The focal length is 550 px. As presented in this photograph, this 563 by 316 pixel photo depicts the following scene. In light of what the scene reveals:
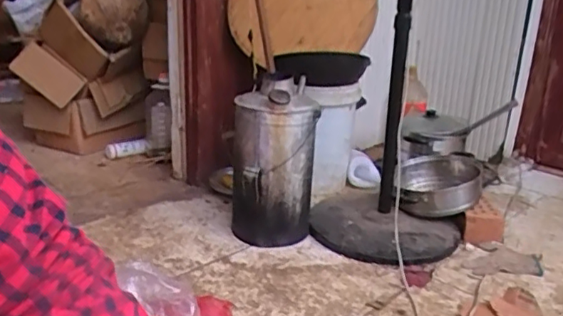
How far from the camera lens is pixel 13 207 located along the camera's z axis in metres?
0.241

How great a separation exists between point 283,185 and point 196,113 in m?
0.406

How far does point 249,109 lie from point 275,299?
42.5cm

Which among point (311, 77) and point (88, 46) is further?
point (88, 46)

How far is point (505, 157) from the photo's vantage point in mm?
1814

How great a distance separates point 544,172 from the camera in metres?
1.793

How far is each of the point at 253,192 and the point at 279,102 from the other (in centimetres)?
24.6

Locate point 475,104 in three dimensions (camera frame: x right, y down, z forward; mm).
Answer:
(602, -167, 1719)

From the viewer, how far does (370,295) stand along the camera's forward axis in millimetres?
1216

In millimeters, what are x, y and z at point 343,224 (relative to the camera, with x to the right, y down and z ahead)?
(160, 173, 1435)

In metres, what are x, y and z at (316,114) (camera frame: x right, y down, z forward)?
(0.081, -0.101, 1.277)

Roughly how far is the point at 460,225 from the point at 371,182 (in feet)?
1.132

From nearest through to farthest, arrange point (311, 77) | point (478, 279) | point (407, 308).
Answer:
point (407, 308) → point (478, 279) → point (311, 77)

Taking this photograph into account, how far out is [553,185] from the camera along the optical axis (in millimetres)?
1740

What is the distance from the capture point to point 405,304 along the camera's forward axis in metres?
1.190

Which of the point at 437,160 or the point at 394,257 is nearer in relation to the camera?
the point at 394,257

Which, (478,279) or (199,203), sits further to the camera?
(199,203)

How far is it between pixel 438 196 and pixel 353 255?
0.281 metres

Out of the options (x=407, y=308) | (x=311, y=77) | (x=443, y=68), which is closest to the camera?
(x=407, y=308)

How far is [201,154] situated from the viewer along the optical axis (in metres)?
1.618

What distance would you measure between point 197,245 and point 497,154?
1.073 meters

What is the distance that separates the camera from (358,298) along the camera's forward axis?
1.217 meters

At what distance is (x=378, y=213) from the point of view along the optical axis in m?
1.479
